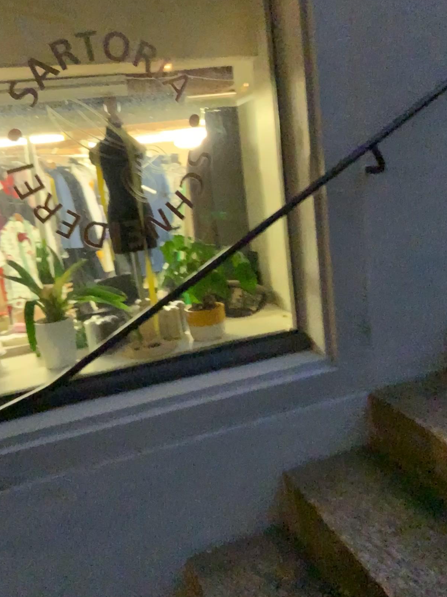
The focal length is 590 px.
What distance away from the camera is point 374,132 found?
1.73 metres

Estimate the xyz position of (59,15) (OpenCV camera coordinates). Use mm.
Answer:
(-497, -855, 1768)

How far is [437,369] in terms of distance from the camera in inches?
77.1

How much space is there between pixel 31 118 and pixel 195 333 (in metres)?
1.28

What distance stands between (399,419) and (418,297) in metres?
0.39

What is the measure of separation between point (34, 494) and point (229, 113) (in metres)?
1.80

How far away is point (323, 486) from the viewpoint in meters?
1.73

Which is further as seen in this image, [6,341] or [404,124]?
[6,341]

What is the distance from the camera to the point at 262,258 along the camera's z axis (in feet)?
7.63

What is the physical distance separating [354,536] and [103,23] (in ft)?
5.39

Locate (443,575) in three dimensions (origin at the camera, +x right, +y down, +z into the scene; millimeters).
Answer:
(481, 605, 1312)

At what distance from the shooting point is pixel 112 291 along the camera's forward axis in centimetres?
197

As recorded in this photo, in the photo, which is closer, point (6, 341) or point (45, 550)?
point (45, 550)

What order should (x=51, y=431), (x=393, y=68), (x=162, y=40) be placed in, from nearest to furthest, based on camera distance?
(x=51, y=431), (x=393, y=68), (x=162, y=40)

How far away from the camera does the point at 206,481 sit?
1749mm

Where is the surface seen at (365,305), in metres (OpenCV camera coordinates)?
(0.44, 0.02, 1.83)

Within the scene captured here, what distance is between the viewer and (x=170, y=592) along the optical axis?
5.80 feet

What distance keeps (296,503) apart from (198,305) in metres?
0.72

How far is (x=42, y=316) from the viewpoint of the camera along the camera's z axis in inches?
73.4

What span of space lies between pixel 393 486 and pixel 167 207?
3.40ft

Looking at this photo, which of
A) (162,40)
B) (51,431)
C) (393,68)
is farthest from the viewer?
(162,40)

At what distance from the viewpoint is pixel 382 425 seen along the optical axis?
186cm
